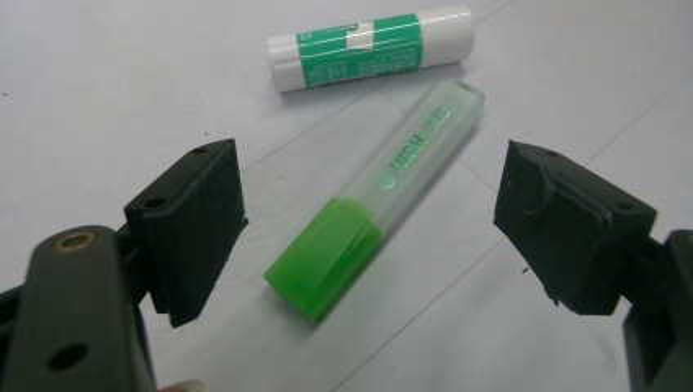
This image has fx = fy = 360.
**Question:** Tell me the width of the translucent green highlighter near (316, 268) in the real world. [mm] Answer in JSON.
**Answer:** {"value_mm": 23}

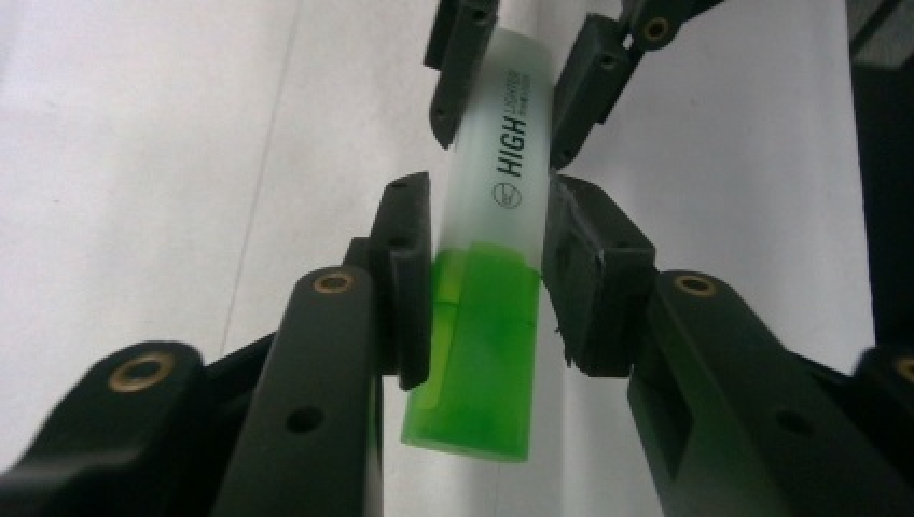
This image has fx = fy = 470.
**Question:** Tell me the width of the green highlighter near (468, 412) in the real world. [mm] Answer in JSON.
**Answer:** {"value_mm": 19}

